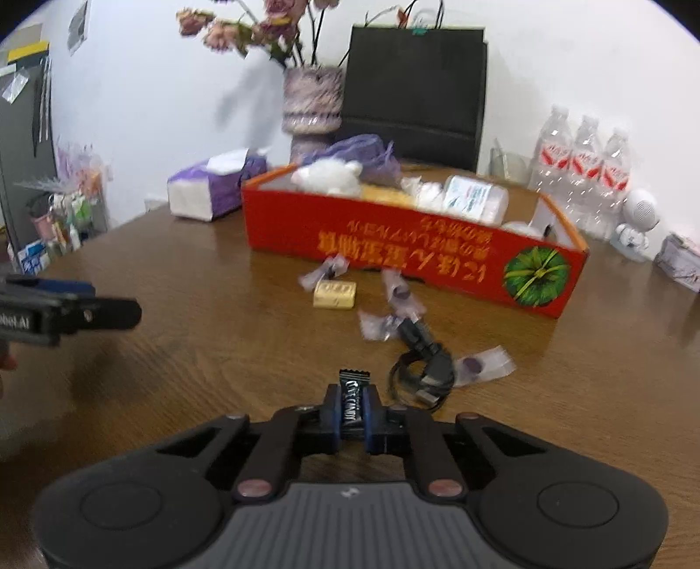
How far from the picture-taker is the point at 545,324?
25.0 cm

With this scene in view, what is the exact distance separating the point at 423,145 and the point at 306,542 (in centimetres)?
57.4

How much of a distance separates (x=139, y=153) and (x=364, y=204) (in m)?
1.278

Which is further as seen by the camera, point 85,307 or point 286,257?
point 286,257

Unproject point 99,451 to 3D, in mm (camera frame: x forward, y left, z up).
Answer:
(135, 147, -79)

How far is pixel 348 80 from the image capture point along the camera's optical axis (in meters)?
0.481

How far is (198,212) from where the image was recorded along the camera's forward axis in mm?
409

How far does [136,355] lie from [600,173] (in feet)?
2.289

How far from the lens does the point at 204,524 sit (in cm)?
4.2

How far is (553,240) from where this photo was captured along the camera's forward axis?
1.001 feet

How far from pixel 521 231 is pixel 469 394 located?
0.609 ft

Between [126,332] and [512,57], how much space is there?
72.0 centimetres

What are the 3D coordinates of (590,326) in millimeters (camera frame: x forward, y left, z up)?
(251, -230, -10)

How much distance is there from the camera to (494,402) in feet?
0.600

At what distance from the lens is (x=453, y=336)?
0.763 feet

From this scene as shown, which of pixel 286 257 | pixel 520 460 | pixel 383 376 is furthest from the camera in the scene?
pixel 286 257

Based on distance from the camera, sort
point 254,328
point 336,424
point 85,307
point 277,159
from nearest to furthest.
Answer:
point 336,424 → point 85,307 → point 254,328 → point 277,159

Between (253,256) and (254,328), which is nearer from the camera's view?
(254,328)

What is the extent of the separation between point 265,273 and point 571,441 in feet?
0.927

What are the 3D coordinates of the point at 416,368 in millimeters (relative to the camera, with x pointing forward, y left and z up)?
(203, -41, -33)

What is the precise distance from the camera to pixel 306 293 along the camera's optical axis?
0.270 m

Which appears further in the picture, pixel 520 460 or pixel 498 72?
pixel 498 72

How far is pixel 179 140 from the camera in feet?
2.864
